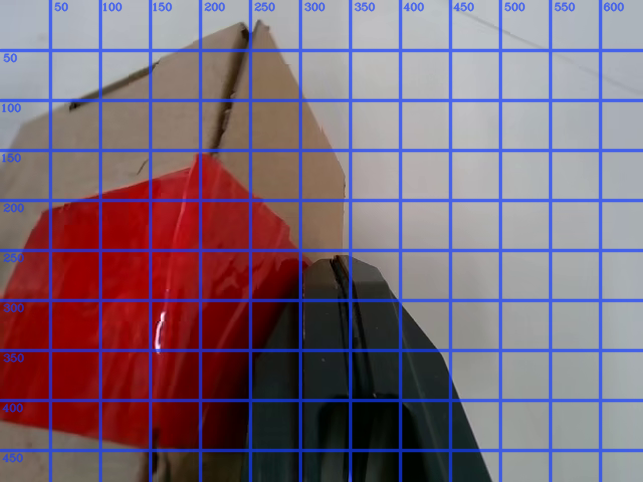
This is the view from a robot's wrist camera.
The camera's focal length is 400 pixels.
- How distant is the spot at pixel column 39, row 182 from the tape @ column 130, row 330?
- 3.0 in.
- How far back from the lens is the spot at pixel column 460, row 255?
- 6.0 in.
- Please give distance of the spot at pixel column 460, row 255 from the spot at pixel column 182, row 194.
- 4.6 in.
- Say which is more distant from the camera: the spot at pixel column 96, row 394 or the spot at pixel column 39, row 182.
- The spot at pixel column 39, row 182.
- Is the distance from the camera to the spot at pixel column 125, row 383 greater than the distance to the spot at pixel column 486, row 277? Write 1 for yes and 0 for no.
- 0
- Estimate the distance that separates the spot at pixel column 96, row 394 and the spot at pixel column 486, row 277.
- 5.1 in.
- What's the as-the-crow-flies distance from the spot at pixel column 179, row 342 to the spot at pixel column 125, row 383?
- 0.4 in.
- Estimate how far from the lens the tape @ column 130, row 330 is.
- 2.6 in.
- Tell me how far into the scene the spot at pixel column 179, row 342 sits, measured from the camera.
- 2.5 in.
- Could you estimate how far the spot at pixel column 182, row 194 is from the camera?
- 2.8 in.
